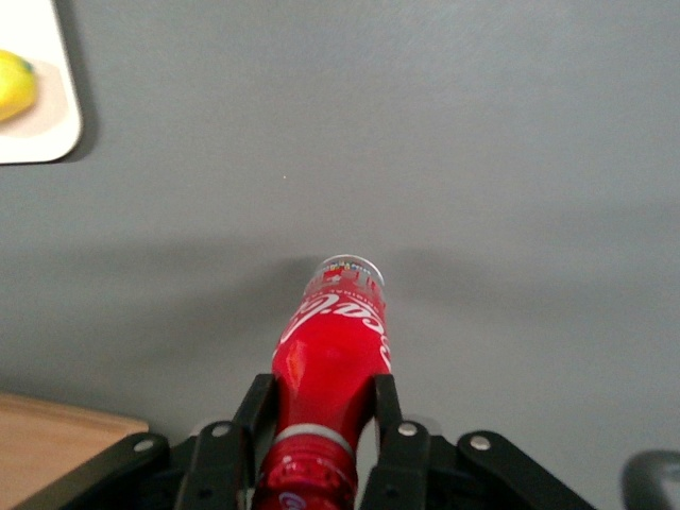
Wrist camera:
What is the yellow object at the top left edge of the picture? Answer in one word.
Lemon
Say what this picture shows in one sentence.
A robot gripper is holding a red Coca-Cola bottle above a grey surface, with part of a white tray holding a yellow fruit nearby.
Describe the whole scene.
A black gripper holds a red bottle with white lettering over a plain grey surface. A white tray with a yellow fruit on it is partly visible in the upper left corner. A piece of light brown wood shows at the lower left, and part of a dark curved object is at the lower right edge.
What's the extra depth of pixel x=307, y=208 beyond the bottle seen at x=330, y=340? Use cm. Digits only.
21.1
